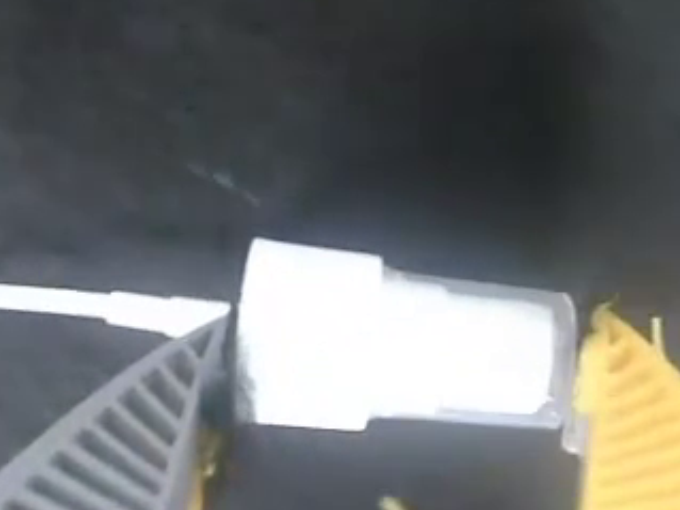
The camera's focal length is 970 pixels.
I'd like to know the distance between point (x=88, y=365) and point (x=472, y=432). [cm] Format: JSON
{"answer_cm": 5.9}

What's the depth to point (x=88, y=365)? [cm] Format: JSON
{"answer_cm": 14.8}

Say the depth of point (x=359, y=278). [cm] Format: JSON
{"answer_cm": 12.4}

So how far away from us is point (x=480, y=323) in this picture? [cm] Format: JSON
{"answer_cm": 12.5}

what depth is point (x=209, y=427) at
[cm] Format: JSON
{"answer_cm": 12.0}

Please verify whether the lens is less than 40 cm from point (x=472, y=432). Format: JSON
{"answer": true}

